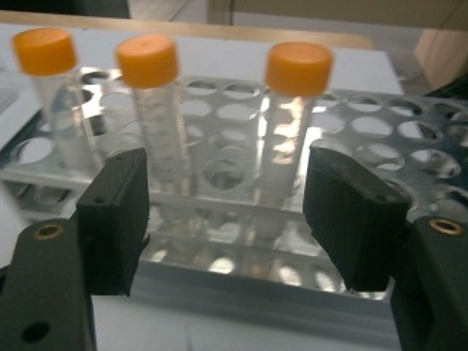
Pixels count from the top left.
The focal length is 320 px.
### Is the width of the orange cap seen at x=41, y=44 above 0.3 in? Write 1 for yes and 0 for no.
1

### How far does the orange cap seen at x=41, y=44 lie from the point of view of this shot? Use inches. A rough figure will do. Tell me briefly.
Roughly 4 in from the viewpoint.

